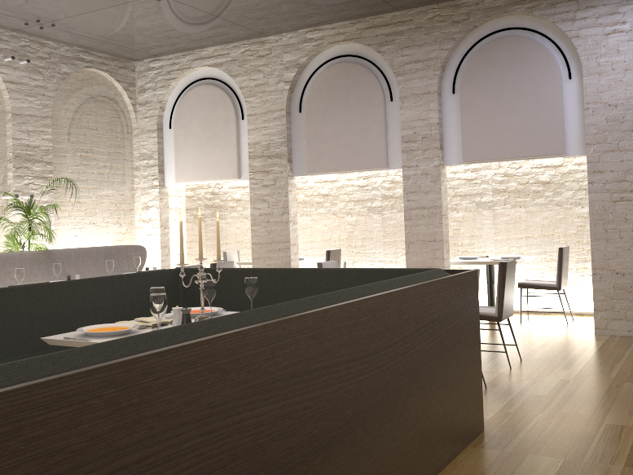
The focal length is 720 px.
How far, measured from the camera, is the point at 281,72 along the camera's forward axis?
9.63m

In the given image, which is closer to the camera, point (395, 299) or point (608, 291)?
point (395, 299)

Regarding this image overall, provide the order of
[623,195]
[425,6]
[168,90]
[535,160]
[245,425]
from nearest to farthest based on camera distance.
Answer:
[245,425]
[623,195]
[425,6]
[535,160]
[168,90]

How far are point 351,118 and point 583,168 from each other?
3.02m

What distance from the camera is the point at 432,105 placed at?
8.63 metres

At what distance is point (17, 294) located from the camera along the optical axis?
13.5ft

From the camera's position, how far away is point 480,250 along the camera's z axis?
9939 mm

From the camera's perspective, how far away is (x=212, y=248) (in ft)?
39.8

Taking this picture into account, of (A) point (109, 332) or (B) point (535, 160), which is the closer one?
(A) point (109, 332)

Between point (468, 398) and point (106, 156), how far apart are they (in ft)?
24.2

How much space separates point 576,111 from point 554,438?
15.5ft

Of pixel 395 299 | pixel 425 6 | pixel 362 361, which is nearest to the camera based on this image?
pixel 362 361

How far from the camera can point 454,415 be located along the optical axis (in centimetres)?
401

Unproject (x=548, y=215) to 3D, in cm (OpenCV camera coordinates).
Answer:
(302, -29, 949)

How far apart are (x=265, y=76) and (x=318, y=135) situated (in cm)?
114

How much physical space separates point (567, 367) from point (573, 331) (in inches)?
78.4

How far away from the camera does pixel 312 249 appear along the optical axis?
11201mm

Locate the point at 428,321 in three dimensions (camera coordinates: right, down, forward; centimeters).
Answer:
(56, 42, 369)

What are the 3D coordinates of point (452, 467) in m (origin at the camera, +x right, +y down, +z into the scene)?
(0.71, 1.20, 3.86)

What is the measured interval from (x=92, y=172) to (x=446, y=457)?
7.44m

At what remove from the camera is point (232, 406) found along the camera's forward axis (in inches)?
86.5

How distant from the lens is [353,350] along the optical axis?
293cm
